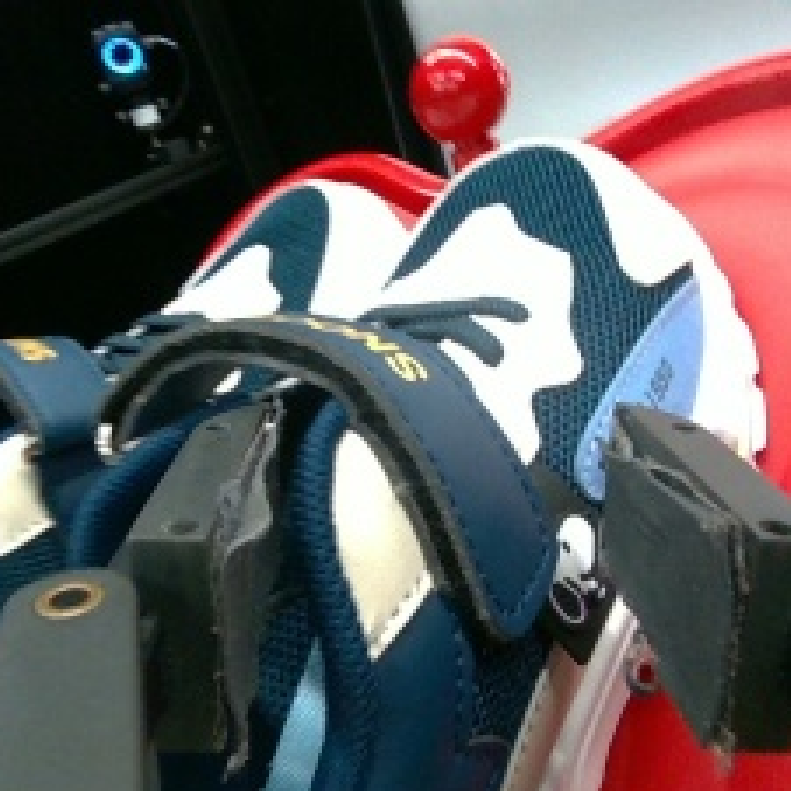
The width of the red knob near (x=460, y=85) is 3.1 cm.
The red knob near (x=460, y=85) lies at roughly 23.8 cm from the camera.
